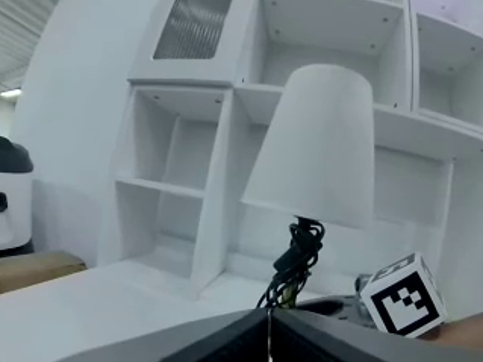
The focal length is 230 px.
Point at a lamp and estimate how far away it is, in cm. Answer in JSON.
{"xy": [312, 153], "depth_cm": 21.8}
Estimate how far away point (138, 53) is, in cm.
50.8
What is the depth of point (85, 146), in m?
0.828
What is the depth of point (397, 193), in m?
0.671
